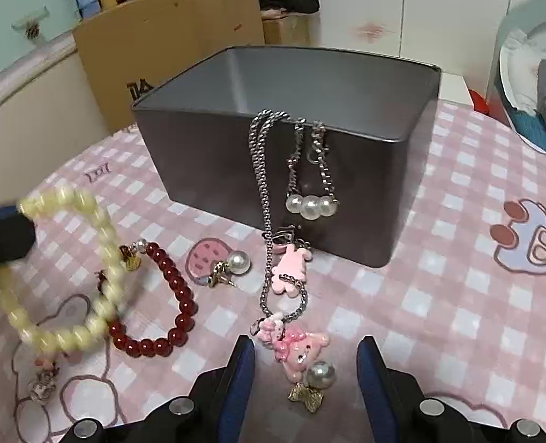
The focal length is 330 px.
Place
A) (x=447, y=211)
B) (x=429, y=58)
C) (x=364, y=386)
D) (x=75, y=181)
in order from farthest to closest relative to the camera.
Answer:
(x=429, y=58)
(x=75, y=181)
(x=447, y=211)
(x=364, y=386)

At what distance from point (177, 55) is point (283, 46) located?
620 millimetres

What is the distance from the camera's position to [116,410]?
0.374 feet

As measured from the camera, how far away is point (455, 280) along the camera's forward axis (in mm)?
135

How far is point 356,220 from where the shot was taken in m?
0.13

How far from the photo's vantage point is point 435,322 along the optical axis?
12.2 centimetres

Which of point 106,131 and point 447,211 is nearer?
point 447,211

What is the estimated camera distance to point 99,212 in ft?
0.41

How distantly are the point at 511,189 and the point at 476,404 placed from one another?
14.2 cm

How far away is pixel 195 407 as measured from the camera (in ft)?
0.24

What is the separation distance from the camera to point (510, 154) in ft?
0.64

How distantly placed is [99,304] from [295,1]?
1.14 meters

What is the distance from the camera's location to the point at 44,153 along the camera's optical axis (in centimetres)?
77.5

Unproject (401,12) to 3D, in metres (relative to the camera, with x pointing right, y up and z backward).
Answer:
(0.452, 0.813, -1.009)

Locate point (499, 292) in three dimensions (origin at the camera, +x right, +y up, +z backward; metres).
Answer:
(0.104, -0.030, -0.125)

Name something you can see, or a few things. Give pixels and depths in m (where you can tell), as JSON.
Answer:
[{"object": "pink charm", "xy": [300, 350], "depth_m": 0.122}, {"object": "pearl earring", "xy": [233, 265], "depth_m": 0.152}, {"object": "small charm", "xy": [43, 380], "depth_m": 0.126}, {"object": "dark red bead bracelet", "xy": [177, 299]}, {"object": "round table", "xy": [520, 342], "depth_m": 0.106}, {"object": "grey metal box", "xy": [225, 171], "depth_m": 0.156}]

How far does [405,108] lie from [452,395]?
0.15 metres

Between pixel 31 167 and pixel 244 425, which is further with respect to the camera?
pixel 31 167
